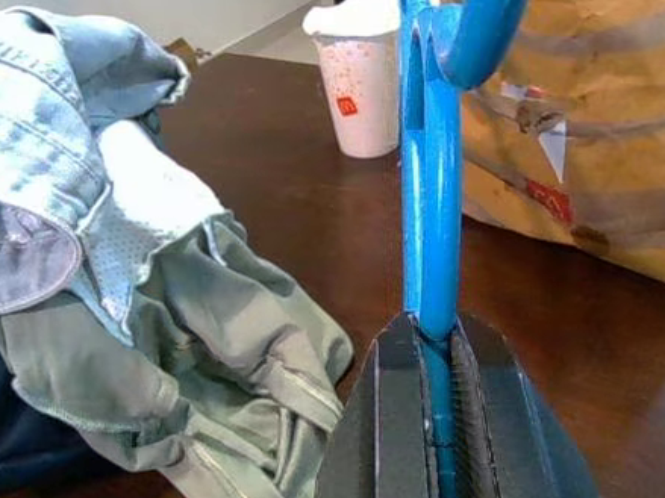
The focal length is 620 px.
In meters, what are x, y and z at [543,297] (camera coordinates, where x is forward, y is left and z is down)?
(0.387, -0.136, 0.031)

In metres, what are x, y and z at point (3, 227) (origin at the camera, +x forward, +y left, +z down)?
(0.282, 0.144, -0.009)

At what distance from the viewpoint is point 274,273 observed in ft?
1.15

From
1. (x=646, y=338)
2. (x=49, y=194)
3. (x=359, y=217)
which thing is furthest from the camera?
(x=359, y=217)

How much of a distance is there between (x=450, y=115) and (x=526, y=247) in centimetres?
35.7

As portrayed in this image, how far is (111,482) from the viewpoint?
0.32m

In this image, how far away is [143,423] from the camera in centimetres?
28.2

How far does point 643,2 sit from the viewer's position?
0.26 meters

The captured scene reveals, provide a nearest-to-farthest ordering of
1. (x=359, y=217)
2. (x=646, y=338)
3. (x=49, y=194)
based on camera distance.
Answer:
1. (x=49, y=194)
2. (x=646, y=338)
3. (x=359, y=217)

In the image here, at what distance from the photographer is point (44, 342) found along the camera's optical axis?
0.26 metres

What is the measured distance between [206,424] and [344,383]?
0.08 metres

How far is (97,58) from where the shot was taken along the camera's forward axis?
319 mm

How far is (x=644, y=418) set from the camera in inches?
11.77

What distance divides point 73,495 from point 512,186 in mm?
300

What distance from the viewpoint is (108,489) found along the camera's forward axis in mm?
317

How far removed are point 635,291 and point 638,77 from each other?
0.483ft

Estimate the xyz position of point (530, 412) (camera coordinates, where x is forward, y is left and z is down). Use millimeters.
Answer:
(78, -26, 21)

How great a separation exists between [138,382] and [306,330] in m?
0.10

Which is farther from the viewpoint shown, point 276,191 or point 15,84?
point 276,191

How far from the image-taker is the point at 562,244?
422 millimetres

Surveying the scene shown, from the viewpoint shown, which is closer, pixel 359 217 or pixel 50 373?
pixel 50 373

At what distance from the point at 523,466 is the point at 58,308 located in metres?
0.24
